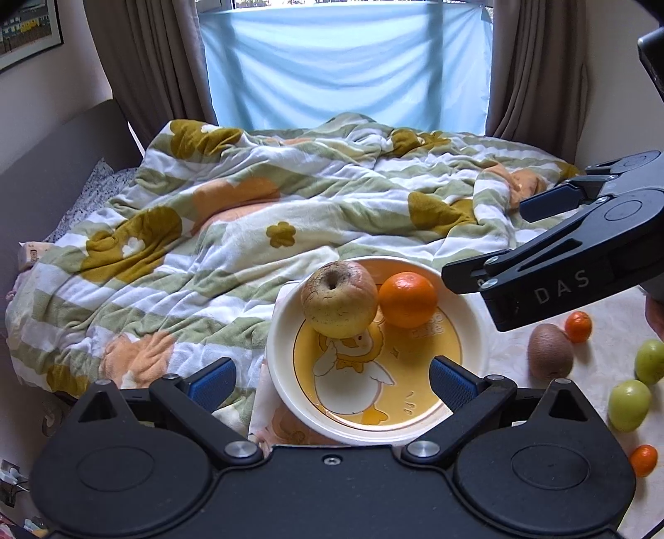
1. How far back from the lens is point column 422, row 362? Round it.
0.27 m
2. What's the z-distance of point column 128, row 108 from the camera? Round it.
1.00 m
3. What's the distance to point column 146, row 269 from the camera position? Round it.
0.68 m
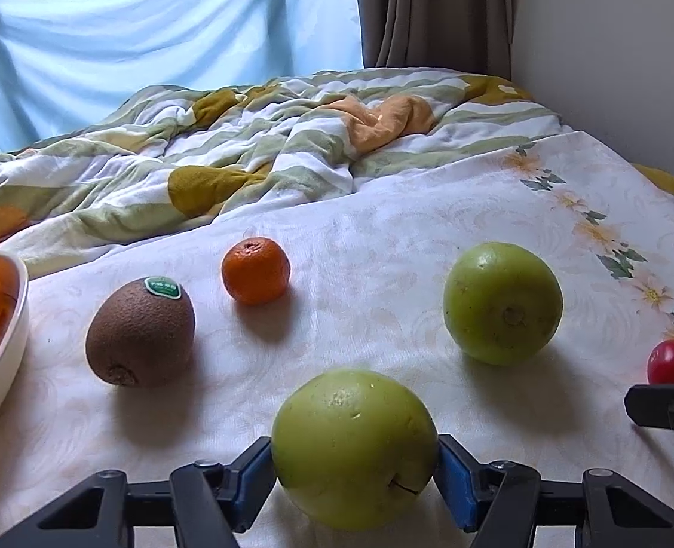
4. How far back from the lens is point column 457, row 94? Round it.
0.91 m
5. What's the z-distance of point column 91, row 192 from the camera? Round it.
0.74 m
6. What's the distance to point column 239, row 523 from the camera position? Round it.
0.09 m
